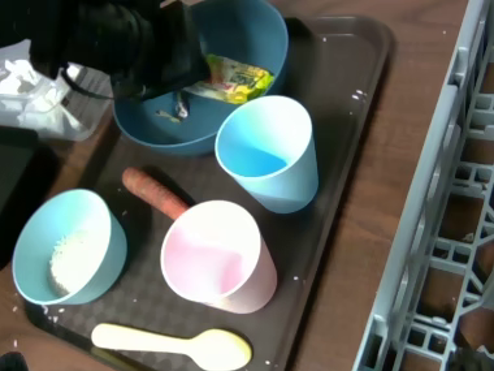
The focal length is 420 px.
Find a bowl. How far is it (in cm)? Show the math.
Location: (73, 212)
Edge pixels: (69, 190), (69, 303)
Size in the image = 303 - 190 = 113 px
Actual size ≈ 11.6 cm
Depth = focal length * actual size / size in the image = 420 * 11.6 / 113 = 43.1 cm
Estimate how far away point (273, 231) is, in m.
0.38
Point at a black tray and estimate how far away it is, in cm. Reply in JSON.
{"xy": [339, 46], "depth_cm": 43.8}
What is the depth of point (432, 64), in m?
0.39
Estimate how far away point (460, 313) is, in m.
0.29
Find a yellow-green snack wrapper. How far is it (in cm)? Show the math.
Location: (238, 83)
Edge pixels: (224, 102), (235, 61)
Size in the image = sqrt((235 - 224)^2 + (102 - 61)^2) = 42 px
Actual size ≈ 4.5 cm
Depth = focal length * actual size / size in the image = 420 * 4.5 / 42 = 45.0 cm
